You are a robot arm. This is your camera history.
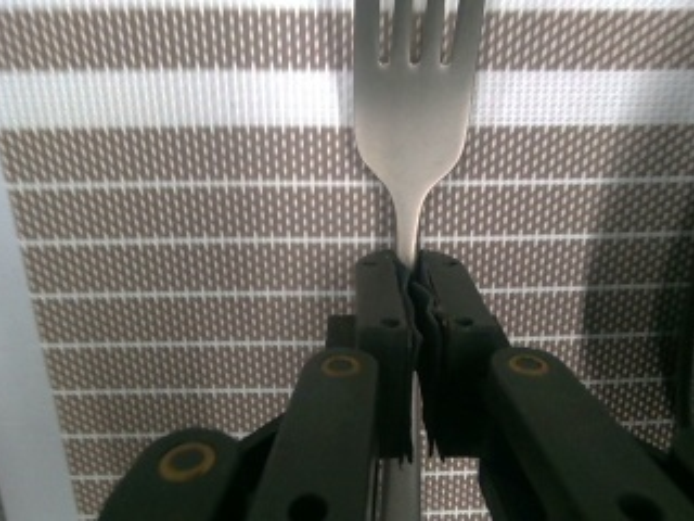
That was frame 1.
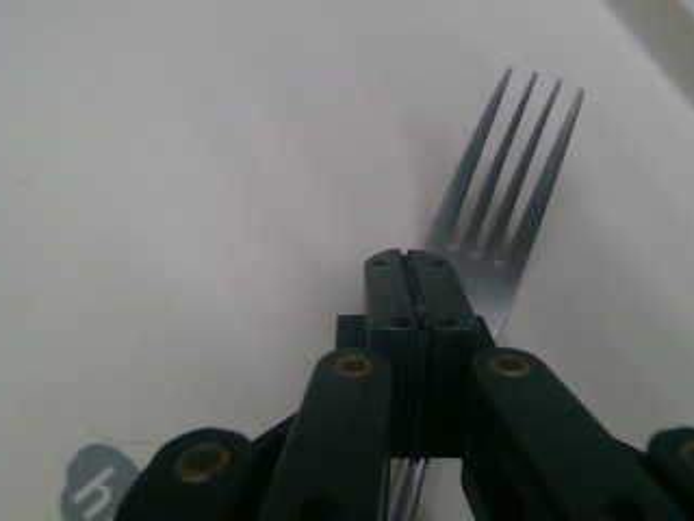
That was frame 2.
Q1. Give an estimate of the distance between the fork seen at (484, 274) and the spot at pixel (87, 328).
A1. 9.2 cm

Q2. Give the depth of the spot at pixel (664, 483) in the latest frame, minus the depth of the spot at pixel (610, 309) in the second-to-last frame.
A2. -6.1 cm

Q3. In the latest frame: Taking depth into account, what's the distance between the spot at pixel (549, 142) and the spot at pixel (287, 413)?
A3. 9.5 cm

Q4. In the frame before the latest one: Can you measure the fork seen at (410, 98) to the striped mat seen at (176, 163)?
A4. 5.2 cm

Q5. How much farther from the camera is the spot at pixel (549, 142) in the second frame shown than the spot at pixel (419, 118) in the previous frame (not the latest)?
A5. 3.3 cm

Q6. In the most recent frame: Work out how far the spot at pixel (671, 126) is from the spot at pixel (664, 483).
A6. 10.6 cm

